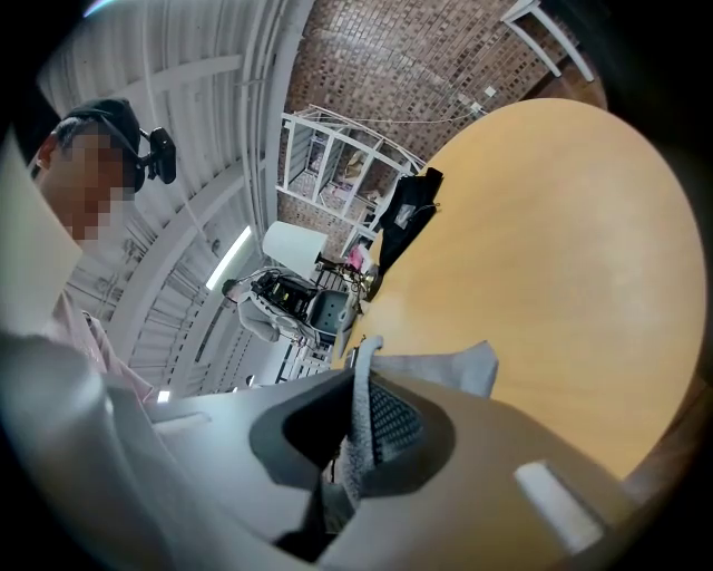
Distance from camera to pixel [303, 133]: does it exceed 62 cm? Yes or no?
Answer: yes
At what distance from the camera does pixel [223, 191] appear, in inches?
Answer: around 68.5 in
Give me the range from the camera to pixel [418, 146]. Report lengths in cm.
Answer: around 161.1 cm
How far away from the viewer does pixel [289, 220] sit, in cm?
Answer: around 339.0 cm
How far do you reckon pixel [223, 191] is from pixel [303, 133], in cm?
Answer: around 131.9 cm
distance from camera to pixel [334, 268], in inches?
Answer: around 22.1 in
